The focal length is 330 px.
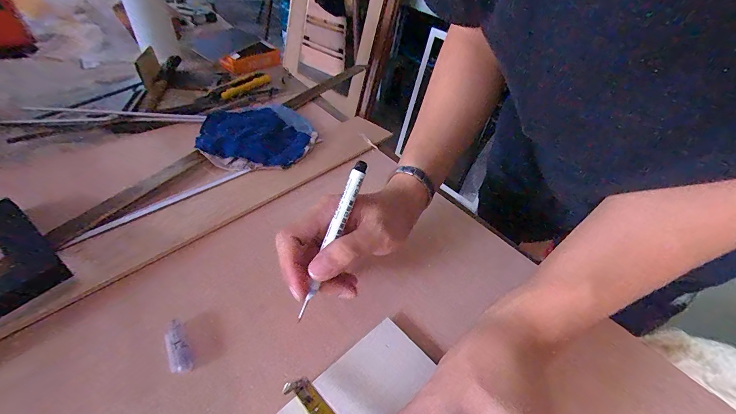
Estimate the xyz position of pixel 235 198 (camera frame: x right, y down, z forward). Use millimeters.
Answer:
(-153, -10, 386)

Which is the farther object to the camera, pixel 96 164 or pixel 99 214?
pixel 96 164

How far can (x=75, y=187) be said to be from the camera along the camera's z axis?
445 mm

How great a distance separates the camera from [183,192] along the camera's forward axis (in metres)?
0.380

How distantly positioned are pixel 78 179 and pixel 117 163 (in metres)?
0.048

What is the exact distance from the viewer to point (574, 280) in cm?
24.0

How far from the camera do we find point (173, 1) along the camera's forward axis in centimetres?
85.3

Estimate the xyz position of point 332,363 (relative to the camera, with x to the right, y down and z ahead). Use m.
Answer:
(-0.028, 0.122, 0.260)

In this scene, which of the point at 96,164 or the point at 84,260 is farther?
the point at 96,164

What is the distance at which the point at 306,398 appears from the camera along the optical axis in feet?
0.760

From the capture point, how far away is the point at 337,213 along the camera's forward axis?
253 mm

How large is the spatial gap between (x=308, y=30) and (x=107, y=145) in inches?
79.62

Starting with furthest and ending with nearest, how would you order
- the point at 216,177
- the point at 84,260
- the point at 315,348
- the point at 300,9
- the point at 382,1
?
the point at 300,9
the point at 382,1
the point at 216,177
the point at 84,260
the point at 315,348

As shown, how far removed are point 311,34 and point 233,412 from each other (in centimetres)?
238.0

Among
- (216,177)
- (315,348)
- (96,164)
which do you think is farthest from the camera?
(96,164)

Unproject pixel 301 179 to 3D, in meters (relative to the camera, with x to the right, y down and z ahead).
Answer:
(-0.084, -0.034, 0.420)

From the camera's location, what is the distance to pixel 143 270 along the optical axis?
31.4 cm

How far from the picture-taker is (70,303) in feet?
0.925

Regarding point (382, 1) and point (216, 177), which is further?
point (382, 1)

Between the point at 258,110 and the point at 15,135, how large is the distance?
304 mm

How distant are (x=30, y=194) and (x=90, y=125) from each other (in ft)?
0.388

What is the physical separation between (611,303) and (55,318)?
43.5 centimetres

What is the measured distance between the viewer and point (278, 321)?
29.2cm
